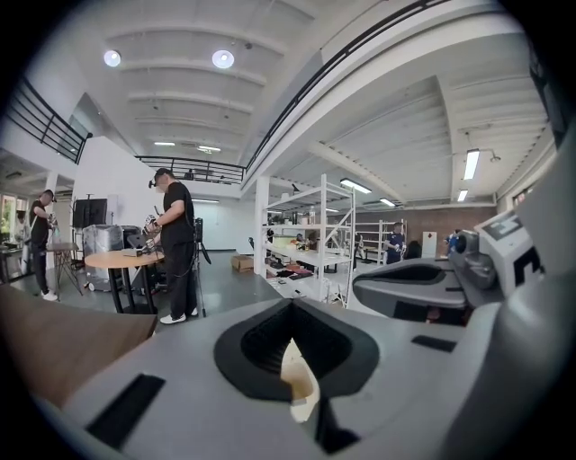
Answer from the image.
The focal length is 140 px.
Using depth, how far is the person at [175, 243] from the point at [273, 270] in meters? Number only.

1.68

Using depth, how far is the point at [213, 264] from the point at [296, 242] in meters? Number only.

2.58

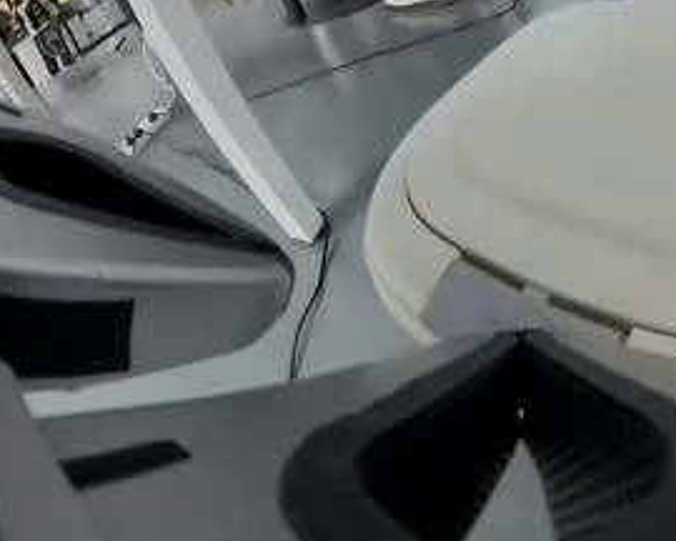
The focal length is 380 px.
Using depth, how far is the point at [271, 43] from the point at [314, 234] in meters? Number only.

1.22

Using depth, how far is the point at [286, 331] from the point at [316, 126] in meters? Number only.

0.55

